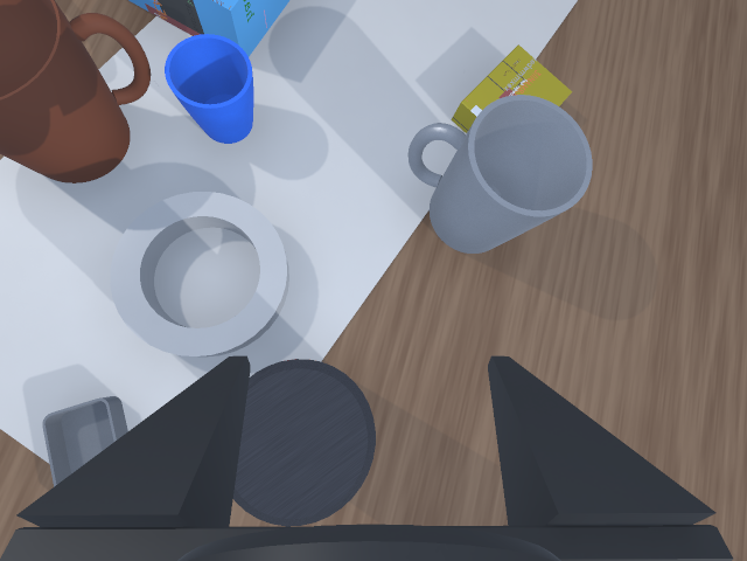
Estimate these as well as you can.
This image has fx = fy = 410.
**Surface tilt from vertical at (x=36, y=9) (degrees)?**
about 3 degrees

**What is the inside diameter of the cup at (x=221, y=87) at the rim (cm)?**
about 4.8 centimeters

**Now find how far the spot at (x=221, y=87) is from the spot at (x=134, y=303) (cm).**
about 17.1 centimeters

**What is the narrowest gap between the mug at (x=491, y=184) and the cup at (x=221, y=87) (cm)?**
about 11.1 centimeters

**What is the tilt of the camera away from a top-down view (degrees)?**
about 14 degrees

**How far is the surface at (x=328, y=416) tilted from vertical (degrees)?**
about 90 degrees

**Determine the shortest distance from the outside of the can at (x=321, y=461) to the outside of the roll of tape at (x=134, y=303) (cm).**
about 2.6 centimeters

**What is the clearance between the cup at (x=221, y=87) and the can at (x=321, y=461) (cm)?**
about 16.6 centimeters

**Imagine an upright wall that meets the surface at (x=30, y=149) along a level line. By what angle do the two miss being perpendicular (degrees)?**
about 85 degrees

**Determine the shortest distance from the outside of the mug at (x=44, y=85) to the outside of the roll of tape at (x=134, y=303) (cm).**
about 4.9 centimeters

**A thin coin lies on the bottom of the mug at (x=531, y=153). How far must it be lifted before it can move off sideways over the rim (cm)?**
about 9.3 centimeters

